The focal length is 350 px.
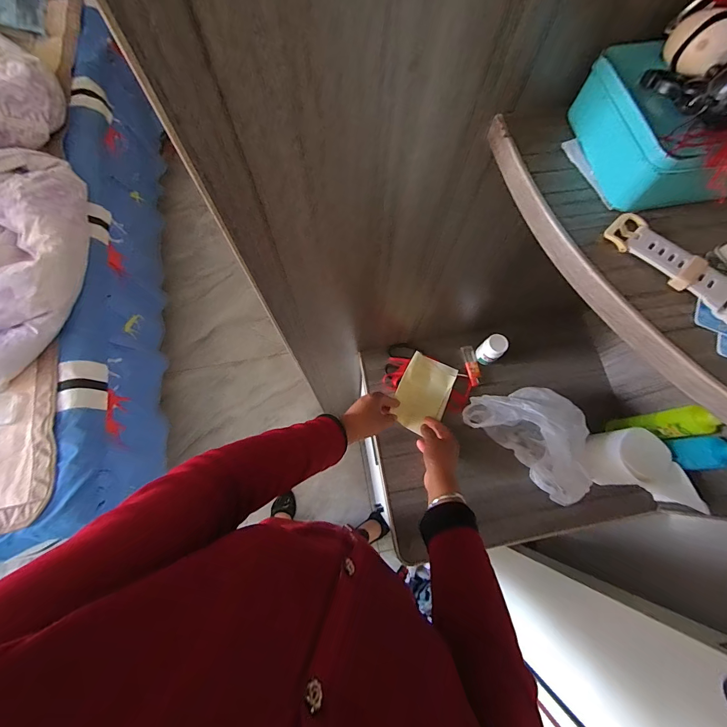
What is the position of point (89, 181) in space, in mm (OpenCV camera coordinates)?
(-918, -609, 1183)

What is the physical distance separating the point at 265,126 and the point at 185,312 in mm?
1435

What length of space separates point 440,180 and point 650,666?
2.901 feet

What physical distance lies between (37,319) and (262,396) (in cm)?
70.6

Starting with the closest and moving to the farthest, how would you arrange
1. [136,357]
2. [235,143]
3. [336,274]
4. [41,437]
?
[235,143], [336,274], [41,437], [136,357]

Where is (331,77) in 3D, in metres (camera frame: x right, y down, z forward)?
(-0.018, -0.165, 0.204)

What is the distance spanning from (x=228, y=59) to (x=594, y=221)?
0.229m

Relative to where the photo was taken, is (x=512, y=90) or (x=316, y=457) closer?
(x=512, y=90)

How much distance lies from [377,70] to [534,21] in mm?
90

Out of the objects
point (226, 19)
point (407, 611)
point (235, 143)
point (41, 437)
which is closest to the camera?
point (226, 19)

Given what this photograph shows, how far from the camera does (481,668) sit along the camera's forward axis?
29.8 cm

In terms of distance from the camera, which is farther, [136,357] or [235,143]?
[136,357]

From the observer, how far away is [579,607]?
80.0 cm

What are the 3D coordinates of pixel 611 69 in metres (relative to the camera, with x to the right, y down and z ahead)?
(0.146, -0.173, 0.207)

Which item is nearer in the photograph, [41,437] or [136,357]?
[41,437]

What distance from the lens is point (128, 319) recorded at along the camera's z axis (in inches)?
43.54

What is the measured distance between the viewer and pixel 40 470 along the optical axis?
0.814 metres

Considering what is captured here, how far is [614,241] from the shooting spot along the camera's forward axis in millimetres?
217

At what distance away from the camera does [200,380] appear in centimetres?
140.7

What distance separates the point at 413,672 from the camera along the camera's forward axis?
0.813ft

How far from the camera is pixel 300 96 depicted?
209 millimetres

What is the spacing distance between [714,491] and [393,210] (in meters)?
0.606

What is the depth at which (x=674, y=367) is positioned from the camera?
20.5cm
